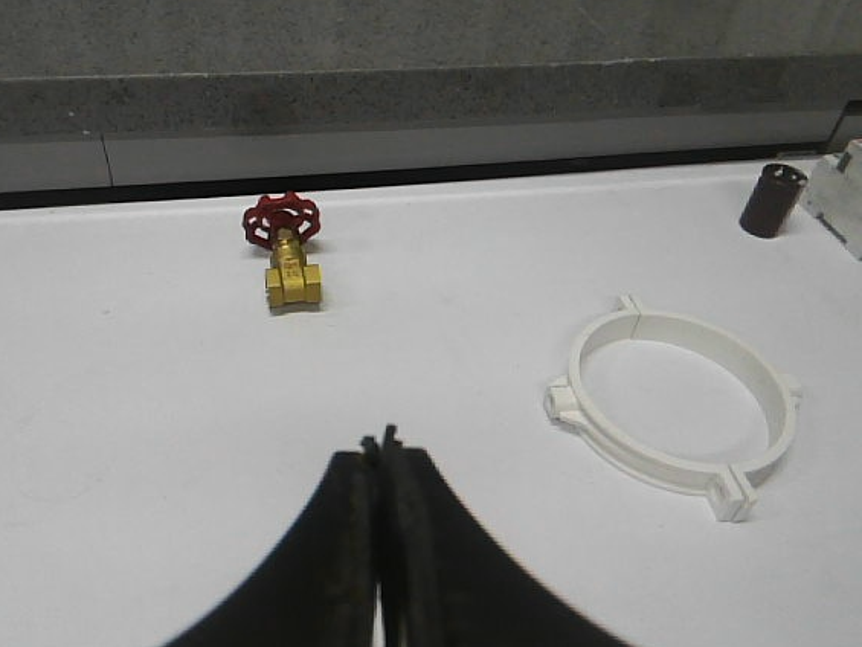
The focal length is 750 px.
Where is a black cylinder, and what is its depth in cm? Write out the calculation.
Pixel: (778, 186)
Edge pixels: (753, 191), (790, 209)
Span in the image = sqrt((790 - 753)^2 + (209 - 191)^2) = 41 px
Real span: about 2.9 cm
Depth = focal length * real span / span in the image = 750 * 2.9 / 41 = 53.0 cm
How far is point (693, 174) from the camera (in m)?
0.609
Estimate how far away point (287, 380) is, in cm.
43.2
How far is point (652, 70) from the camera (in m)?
0.541
